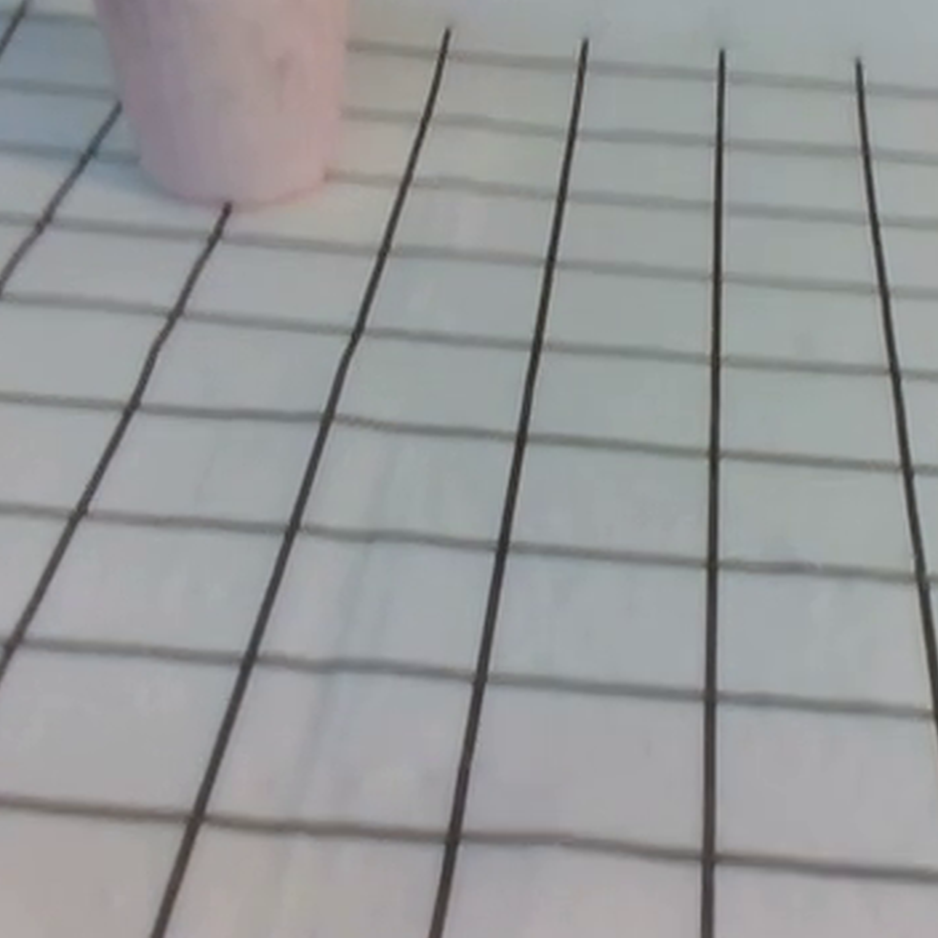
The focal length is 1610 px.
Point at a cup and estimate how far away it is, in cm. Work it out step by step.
Pixel: (217, 11)
Endpoints: (99, 19), (347, 19)
Size in the image = 347 - 99 = 248 px
True size ≈ 6.4 cm
Distance = focal length · true size / size in the image = 1610 · 6.4 / 248 = 41.5 cm
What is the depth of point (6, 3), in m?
0.518
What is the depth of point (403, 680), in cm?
32.3
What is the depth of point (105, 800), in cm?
29.7
